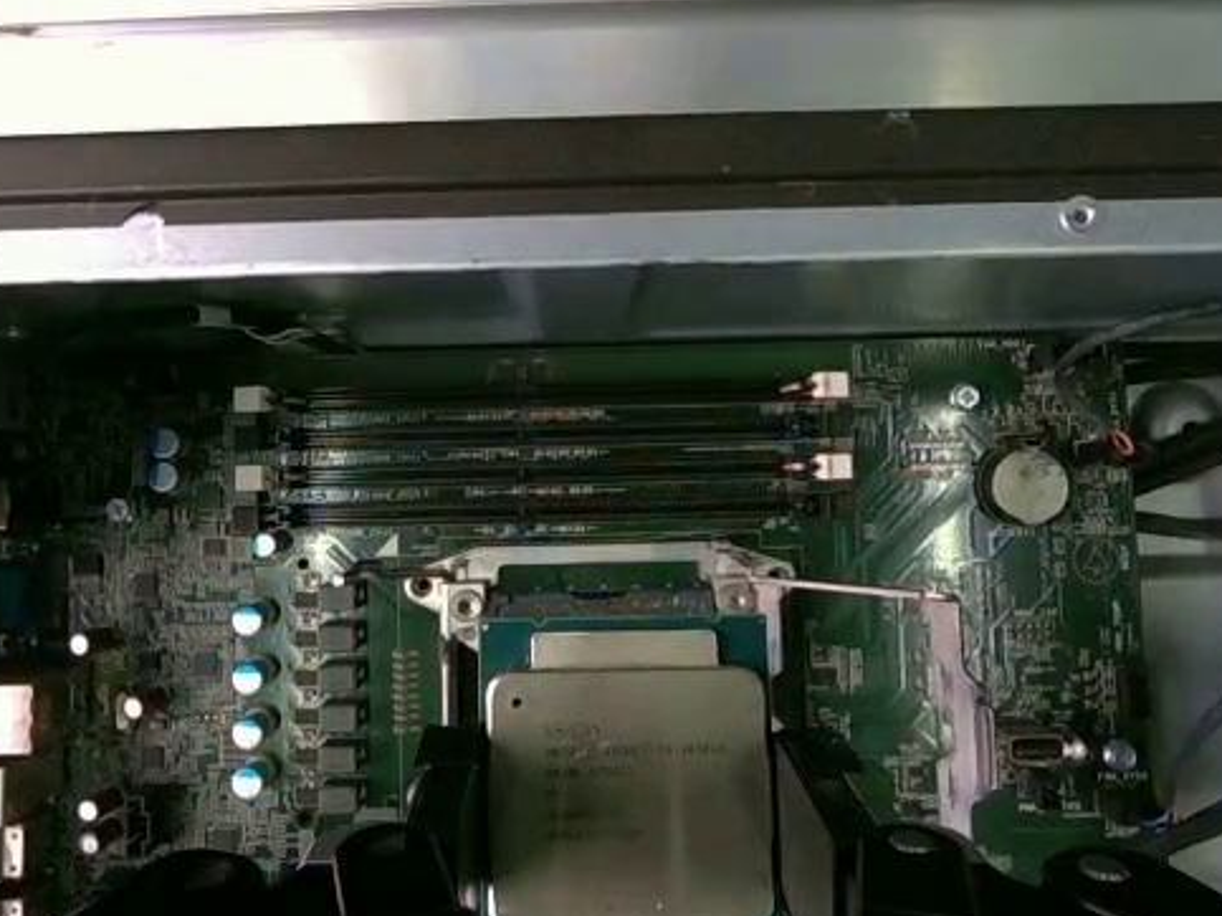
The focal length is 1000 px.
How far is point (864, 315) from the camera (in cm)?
23.9
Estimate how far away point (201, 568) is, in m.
0.267
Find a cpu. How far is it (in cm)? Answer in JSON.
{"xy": [626, 795], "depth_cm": 15.1}
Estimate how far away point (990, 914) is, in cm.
9.7
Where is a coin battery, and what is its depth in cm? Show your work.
Position in the image: (1023, 489)
Edges: (977, 485), (1068, 485)
Size in pixels = 1068 - 977 = 91 px
Real size ≈ 2.3 cm
Distance = focal length × real size / size in pixels = 1000 × 2.3 / 91 = 25.3 cm
